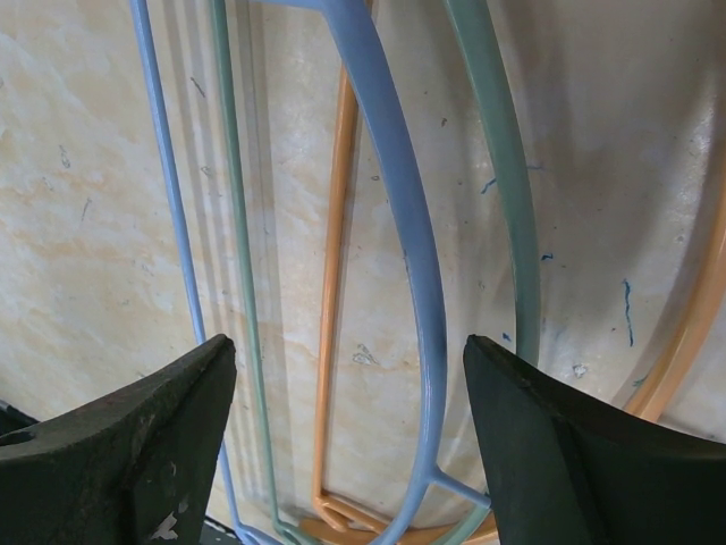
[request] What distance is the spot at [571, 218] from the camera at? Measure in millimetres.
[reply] 135 millimetres.
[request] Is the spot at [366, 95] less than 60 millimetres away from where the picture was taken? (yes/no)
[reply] No.
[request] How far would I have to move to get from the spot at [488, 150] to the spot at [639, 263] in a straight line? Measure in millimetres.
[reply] 52 millimetres.
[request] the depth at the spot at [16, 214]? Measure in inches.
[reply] 10 inches.
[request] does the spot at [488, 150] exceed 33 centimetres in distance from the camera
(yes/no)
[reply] No.
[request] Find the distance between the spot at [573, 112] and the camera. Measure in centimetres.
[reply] 12 centimetres.
